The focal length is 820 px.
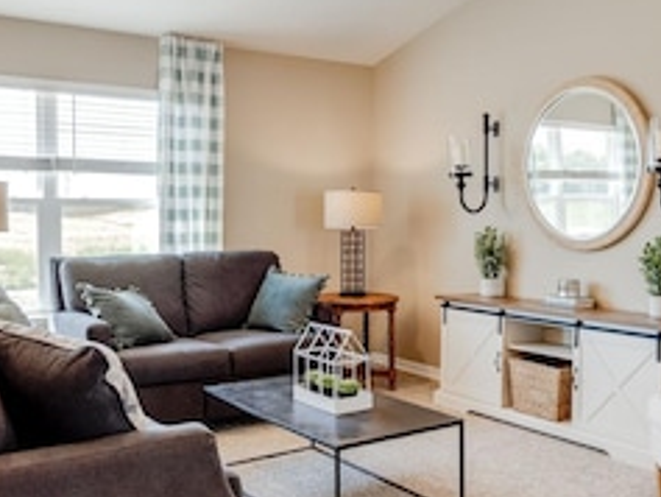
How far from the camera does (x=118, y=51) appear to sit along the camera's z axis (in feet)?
18.2

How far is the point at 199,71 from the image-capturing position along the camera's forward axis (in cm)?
566

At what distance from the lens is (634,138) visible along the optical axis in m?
4.30

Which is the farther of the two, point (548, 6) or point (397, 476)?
point (548, 6)

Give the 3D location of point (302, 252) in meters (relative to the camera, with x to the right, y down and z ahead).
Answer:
(-0.18, 0.03, 6.22)

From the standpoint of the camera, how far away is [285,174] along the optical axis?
612 centimetres

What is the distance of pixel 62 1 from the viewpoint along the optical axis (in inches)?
197

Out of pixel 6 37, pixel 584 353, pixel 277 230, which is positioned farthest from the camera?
pixel 277 230

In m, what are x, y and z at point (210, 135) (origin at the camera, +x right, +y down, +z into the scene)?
(-0.78, -0.76, 5.68)

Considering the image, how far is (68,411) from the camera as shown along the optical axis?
211 cm

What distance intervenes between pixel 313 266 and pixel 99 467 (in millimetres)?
4275

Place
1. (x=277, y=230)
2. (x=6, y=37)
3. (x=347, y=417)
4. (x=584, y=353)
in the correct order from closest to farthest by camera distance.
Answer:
(x=347, y=417) < (x=584, y=353) < (x=6, y=37) < (x=277, y=230)

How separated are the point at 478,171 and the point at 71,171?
2605 millimetres

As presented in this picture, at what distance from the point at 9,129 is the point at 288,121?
1849 mm

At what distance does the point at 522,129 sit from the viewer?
16.6ft

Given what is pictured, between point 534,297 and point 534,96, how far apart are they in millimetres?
1246

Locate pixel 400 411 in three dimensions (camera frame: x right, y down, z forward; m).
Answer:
(0.29, 0.65, 3.30)

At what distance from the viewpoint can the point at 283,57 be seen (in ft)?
19.9

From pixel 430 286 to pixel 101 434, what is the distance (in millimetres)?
3946

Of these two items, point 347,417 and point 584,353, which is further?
point 584,353

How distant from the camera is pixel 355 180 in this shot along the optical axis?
646 centimetres

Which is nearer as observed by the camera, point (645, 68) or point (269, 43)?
point (645, 68)

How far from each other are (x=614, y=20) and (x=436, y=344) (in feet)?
8.42
